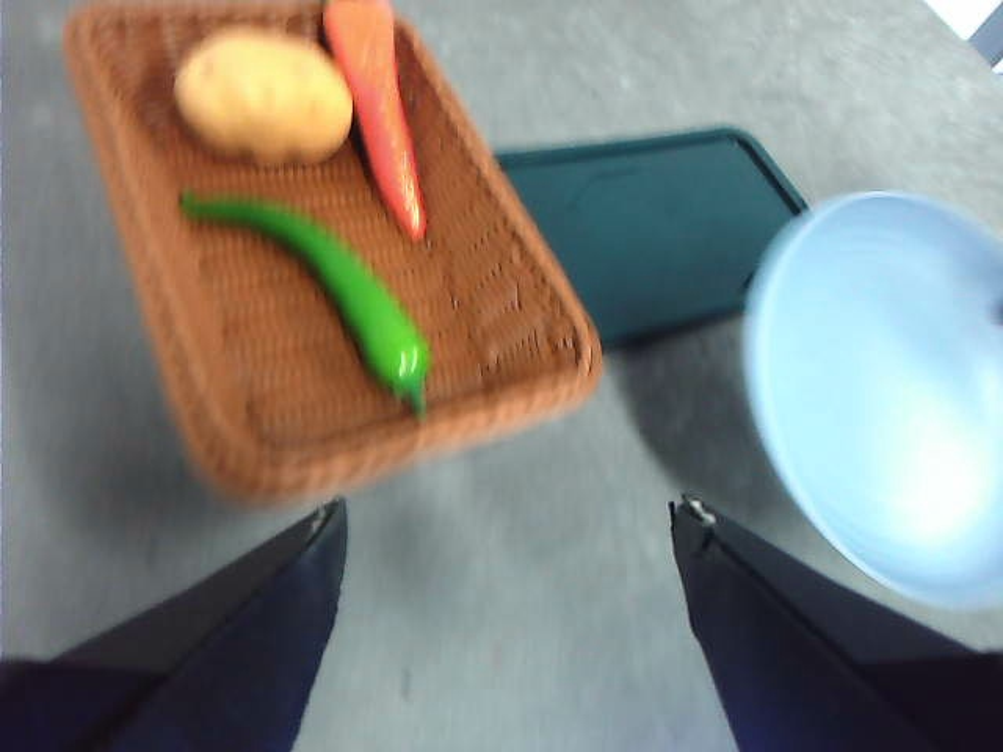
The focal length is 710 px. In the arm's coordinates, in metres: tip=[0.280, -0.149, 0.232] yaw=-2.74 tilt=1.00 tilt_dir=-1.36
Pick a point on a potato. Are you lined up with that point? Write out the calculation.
Potato: pixel (264, 97)
Going straight down, the gripper lands at: (369, 744)
Gap right in the image ≈ -0.095 m
Gap up in the image ≈ 0.289 m
Image right, in the arm's axes = (cos(yaw), sin(yaw)) = (cos(-2.74), sin(-2.74)) = (-0.920, -0.391)
Image up, in the arm's axes = (-sin(yaw), cos(yaw)) = (0.391, -0.920)
Move = gap right * image right + gap up * image up = -0.095 * (-0.920, -0.391) + 0.289 * (0.391, -0.920) = (0.200, -0.229) m
New position = tip + move = (0.280, -0.149) + (0.200, -0.229) = (0.480, -0.378) m
Distance to move = sqrt(0.200^2 + (-0.229)^2) = 0.304 m
Lined up (within 0.02 m)? 0.304 >= 0.02, so no
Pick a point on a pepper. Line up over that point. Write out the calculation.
Pepper: pixel (322, 274)
Going straight down, the gripper lands at: (369, 744)
Gap right in the image ≈ -0.052 m
Gap up in the image ≈ 0.209 m
Image right, in the arm's axes = (cos(yaw), sin(yaw)) = (cos(-2.74), sin(-2.74)) = (-0.920, -0.391)
Image up, in the arm's axes = (-sin(yaw), cos(yaw)) = (0.391, -0.920)
Move = gap right * image right + gap up * image up = -0.052 * (-0.920, -0.391) + 0.209 * (0.391, -0.920) = (0.130, -0.172) m
New position = tip + move = (0.280, -0.149) + (0.130, -0.172) = (0.410, -0.321) m
Distance to move = sqrt(0.130^2 + (-0.172)^2) = 0.216 m
Lined up already (within 0.02 m)? 0.216 >= 0.02, so no
